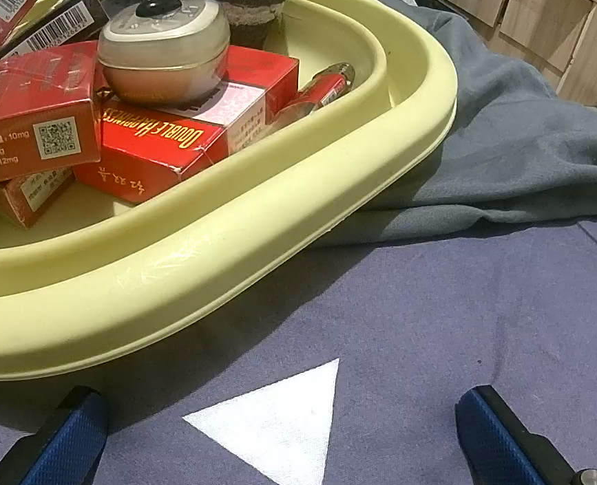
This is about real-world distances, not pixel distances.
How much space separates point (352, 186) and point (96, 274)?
6.8 cm

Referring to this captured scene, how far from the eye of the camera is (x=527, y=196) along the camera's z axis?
158 mm

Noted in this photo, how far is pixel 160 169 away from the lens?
124 mm

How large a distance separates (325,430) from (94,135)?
11.2cm

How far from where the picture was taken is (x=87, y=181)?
0.14m

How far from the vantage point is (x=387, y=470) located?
3.86 inches

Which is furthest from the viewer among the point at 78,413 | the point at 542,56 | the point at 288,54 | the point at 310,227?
the point at 542,56

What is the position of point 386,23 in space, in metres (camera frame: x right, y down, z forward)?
(0.046, -0.111, 0.191)

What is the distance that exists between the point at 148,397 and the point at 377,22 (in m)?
0.20

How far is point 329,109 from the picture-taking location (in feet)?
0.45

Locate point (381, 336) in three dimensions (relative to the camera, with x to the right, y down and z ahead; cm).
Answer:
(2.5, 2.8, 12.4)

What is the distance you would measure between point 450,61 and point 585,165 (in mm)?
76

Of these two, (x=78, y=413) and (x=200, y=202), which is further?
(x=200, y=202)

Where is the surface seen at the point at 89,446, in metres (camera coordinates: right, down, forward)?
(-0.051, 0.050, 0.086)

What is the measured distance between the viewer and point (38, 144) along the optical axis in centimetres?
11.4

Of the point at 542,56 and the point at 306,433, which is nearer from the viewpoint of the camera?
the point at 306,433

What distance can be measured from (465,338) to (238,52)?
146 mm

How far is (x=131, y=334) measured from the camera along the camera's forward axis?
84 mm

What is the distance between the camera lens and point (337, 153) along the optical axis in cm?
11.5

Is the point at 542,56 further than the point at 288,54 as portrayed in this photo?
Yes

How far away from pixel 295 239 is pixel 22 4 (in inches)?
7.06

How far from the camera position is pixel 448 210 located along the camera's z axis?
15.0cm

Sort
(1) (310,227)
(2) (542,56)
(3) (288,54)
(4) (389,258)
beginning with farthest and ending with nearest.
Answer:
(2) (542,56), (3) (288,54), (4) (389,258), (1) (310,227)
